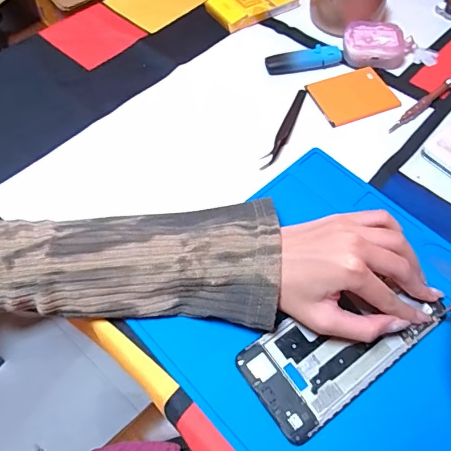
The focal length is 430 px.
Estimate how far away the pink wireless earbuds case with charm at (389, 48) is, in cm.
48.3
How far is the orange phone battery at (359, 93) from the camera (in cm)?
45.8
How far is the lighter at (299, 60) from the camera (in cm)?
47.3
